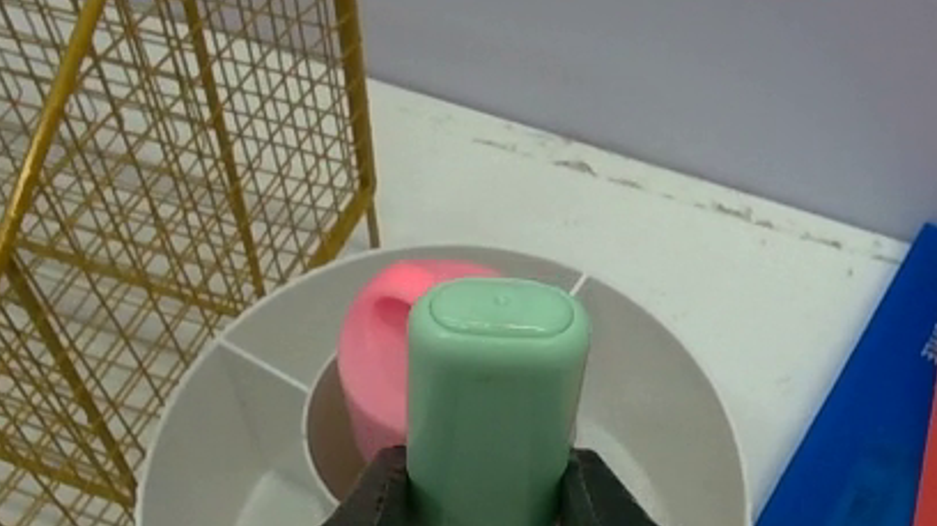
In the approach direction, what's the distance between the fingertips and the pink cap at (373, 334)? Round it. Roughly 3 centimetres.
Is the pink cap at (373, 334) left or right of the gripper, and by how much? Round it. Left 2 centimetres.
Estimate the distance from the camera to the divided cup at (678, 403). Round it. Roughly 25 centimetres.
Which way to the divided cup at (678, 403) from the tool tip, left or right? Right.
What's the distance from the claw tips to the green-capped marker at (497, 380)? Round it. Roughly 4 centimetres.
